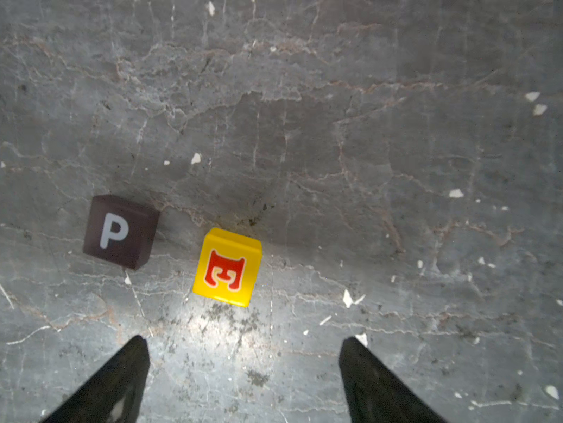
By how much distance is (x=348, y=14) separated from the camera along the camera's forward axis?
4.76 inches

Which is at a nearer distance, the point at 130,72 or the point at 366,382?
the point at 366,382

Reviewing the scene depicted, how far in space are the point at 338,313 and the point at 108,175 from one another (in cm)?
14.8

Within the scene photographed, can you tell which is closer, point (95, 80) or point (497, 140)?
point (95, 80)

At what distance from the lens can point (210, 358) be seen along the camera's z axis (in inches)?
5.43

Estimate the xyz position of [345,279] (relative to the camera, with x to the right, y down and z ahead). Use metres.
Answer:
(0.034, 0.035, 0.139)

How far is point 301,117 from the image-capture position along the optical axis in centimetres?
12.5

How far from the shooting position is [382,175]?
0.133 m

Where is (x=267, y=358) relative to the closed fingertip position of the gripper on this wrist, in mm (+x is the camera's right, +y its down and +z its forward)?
(5, 31, 47)

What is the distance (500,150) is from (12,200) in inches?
10.44

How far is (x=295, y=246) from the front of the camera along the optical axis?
13.4cm

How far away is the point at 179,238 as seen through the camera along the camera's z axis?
0.127m

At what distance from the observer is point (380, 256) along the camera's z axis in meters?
0.139

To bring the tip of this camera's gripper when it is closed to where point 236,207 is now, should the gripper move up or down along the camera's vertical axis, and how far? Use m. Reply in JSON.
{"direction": "up", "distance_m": 0.053}

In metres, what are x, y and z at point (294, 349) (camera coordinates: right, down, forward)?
(0.006, 0.076, 0.142)

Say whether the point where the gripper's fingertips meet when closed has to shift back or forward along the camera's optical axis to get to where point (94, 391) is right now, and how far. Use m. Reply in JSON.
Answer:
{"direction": "back", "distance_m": 0.035}

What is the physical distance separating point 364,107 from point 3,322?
0.242 metres

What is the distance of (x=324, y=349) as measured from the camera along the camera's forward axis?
143 mm

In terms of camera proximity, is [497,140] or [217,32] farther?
[497,140]

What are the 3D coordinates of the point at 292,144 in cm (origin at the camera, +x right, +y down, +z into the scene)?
(0.5, -3.3, 12.7)

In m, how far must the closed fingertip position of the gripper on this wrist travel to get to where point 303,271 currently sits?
0.052

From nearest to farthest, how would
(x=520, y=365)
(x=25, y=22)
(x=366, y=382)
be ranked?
(x=366, y=382), (x=25, y=22), (x=520, y=365)

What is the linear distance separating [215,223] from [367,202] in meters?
0.083

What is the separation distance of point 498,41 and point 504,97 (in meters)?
0.025

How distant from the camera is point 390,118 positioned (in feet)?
0.425

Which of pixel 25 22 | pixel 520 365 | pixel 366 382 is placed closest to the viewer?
pixel 366 382

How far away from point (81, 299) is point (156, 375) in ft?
0.208
